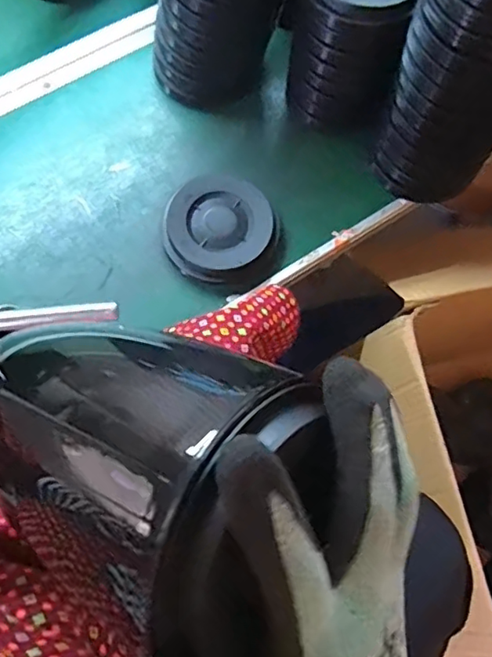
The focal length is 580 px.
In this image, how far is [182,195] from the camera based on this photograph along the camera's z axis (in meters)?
0.608

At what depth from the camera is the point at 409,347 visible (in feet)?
2.090

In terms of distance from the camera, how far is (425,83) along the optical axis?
55.2 cm

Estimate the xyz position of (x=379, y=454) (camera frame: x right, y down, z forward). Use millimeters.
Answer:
(49, 46, 212)

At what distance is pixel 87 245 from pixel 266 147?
0.762 feet

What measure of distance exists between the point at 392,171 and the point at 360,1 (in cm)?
18.2

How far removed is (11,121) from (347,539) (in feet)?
2.010

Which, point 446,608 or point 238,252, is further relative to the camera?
point 238,252

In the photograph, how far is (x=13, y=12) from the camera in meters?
0.689

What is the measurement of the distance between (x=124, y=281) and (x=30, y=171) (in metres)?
0.164

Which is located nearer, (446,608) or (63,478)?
(63,478)

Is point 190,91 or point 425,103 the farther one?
point 190,91

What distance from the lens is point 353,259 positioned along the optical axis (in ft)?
3.303

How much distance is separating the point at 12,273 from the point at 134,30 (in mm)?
329

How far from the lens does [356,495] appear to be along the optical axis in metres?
0.211

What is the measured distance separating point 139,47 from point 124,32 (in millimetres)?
27

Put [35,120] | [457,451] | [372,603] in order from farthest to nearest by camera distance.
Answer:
[457,451], [35,120], [372,603]

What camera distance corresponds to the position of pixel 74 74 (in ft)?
2.205

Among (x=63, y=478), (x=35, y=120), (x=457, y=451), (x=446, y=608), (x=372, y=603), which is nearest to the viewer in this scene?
(x=372, y=603)

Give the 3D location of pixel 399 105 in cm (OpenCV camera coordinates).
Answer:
(15.4, -22.4, 58.1)

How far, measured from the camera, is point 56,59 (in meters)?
0.669

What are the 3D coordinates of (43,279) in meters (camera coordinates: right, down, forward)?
(-0.211, -0.051, 0.598)

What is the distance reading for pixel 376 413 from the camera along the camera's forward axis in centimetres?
21.6
